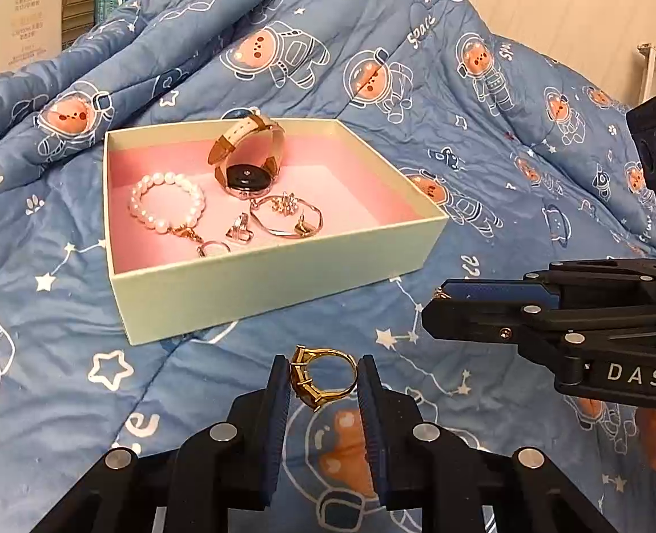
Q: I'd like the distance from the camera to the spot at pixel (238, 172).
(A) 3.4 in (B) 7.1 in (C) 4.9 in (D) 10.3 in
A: D
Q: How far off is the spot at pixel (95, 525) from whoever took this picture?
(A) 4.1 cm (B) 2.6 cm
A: A
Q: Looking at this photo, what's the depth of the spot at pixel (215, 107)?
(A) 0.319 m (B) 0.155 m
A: A
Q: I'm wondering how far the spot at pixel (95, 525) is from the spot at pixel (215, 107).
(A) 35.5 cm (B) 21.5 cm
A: A
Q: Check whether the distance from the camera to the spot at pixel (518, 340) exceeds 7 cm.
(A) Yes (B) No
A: A
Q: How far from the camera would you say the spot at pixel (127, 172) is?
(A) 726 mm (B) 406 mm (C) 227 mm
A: C
